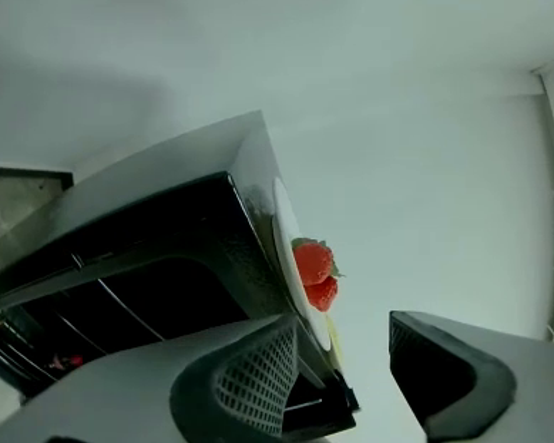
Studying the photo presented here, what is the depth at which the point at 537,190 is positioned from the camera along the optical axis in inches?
26.03

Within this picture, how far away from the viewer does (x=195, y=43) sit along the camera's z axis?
442 millimetres

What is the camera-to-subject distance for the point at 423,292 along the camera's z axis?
81.6cm

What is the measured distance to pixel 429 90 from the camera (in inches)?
26.40

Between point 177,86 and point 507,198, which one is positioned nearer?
point 177,86

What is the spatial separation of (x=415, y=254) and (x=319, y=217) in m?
0.462

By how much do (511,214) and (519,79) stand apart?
0.836 metres

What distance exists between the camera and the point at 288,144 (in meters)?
0.791

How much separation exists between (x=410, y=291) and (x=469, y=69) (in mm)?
1142

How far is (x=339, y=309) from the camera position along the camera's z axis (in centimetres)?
86.2

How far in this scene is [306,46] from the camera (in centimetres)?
51.2

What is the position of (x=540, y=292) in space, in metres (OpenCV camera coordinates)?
(1.729, 0.559, 0.724)

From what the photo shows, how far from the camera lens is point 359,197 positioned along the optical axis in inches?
31.41

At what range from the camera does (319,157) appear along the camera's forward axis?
2.587 feet

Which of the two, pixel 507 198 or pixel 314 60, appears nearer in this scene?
pixel 314 60

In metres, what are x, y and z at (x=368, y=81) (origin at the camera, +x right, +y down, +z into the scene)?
(0.330, -0.562, 0.699)

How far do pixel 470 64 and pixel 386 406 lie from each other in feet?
6.183

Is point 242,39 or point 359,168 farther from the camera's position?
point 359,168

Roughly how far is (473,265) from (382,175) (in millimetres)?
693

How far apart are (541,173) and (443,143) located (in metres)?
0.852

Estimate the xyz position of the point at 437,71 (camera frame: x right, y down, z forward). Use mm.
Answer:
(674, -689, 648)
